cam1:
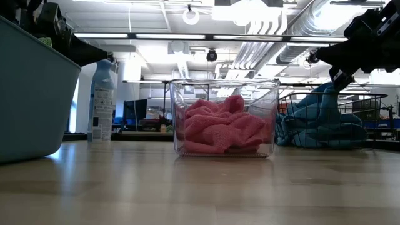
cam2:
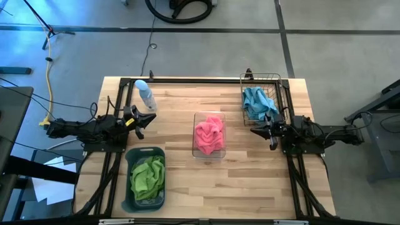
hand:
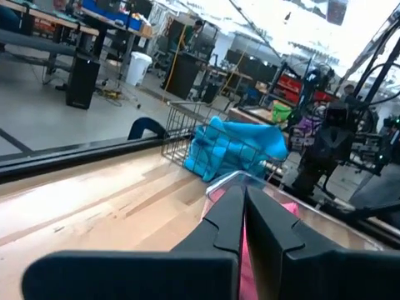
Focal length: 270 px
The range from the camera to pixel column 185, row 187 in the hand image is 545 mm.
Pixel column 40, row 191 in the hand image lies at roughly 379 mm from the camera.
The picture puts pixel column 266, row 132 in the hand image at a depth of 611 mm.
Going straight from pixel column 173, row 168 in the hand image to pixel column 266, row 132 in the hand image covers 224 mm.
